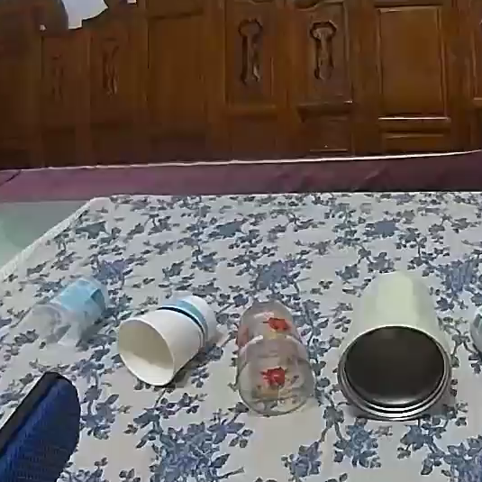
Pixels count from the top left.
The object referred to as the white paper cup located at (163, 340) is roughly 102 mm long.
